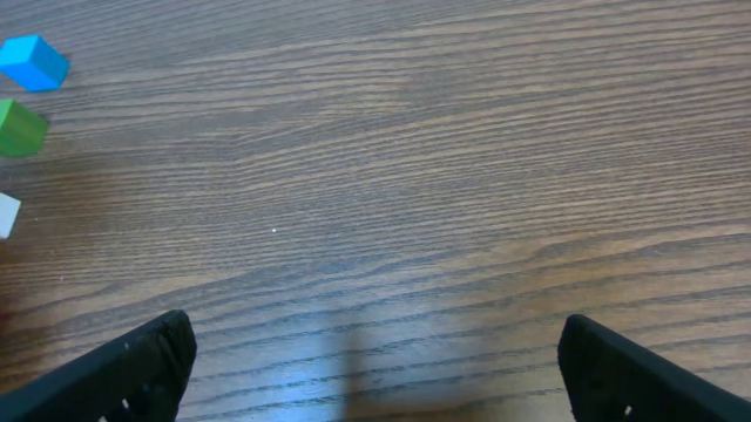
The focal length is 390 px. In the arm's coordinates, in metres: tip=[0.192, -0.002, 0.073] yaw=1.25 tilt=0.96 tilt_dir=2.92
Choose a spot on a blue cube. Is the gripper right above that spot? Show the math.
Blue cube: pixel (33, 61)
Spot straight below the gripper: (400, 364)
Error right in the picture ≈ -0.260 m
Error up in the picture ≈ 0.197 m
Picture right, in the arm's axes = (cos(yaw), sin(yaw)) = (cos(1.25), sin(1.25)) = (0.315, 0.949)
Picture up, in the arm's axes = (-sin(yaw), cos(yaw)) = (-0.949, 0.315)
Move = error right × picture right + error up × picture up = -0.260 × (0.315, 0.949) + 0.197 × (-0.949, 0.315) = (-0.269, -0.185) m
Target = tip + move = (0.192, -0.002) + (-0.269, -0.185) = (-0.077, -0.187) m
Length of the move = √((-0.269)² + (-0.185)²) = 0.326 m
Lined up (within 0.02 m)? 0.326 ≥ 0.02, so no
